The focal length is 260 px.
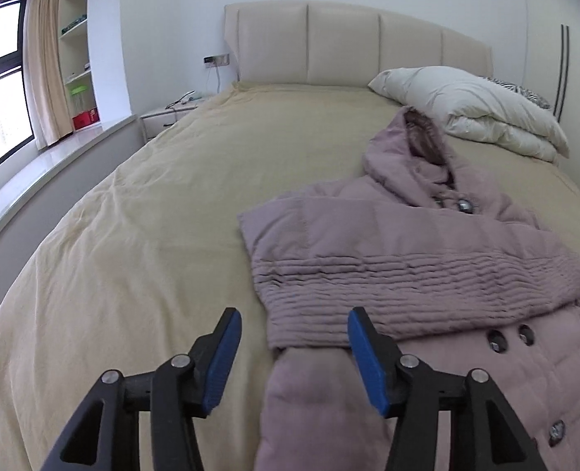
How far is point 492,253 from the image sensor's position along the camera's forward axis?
20.8 cm

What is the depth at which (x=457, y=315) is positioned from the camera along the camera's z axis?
166 mm

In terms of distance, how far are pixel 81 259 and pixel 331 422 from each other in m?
0.34

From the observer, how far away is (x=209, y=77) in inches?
57.86

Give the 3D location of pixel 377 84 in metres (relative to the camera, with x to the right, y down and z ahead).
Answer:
(0.488, -0.854, 1.187)

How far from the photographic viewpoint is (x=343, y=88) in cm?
125.3

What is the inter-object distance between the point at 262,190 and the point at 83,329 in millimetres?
299

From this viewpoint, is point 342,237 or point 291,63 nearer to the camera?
point 342,237

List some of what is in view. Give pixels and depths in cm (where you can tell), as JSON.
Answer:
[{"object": "pale window ledge", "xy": [45, 167]}, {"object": "folded white duvet", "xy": [471, 105], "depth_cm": 61.4}, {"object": "padded headboard", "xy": [347, 43], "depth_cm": 116.4}, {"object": "beige bed cover", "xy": [148, 250], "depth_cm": 26.3}, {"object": "mauve hooded puffer coat", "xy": [417, 250], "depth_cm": 22.0}, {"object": "nightstand", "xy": [169, 117], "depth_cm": 135.1}]

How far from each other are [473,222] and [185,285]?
325 millimetres

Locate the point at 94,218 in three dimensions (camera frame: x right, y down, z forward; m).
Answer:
(-0.318, -0.032, 0.321)

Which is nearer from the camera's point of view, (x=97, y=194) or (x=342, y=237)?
(x=342, y=237)

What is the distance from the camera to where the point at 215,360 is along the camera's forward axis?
2.92 inches

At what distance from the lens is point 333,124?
2.239 feet

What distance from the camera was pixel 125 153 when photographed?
4.225 ft

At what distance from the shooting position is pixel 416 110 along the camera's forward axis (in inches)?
17.67

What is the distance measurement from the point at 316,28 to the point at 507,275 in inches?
62.78

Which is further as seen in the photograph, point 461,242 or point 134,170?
point 134,170
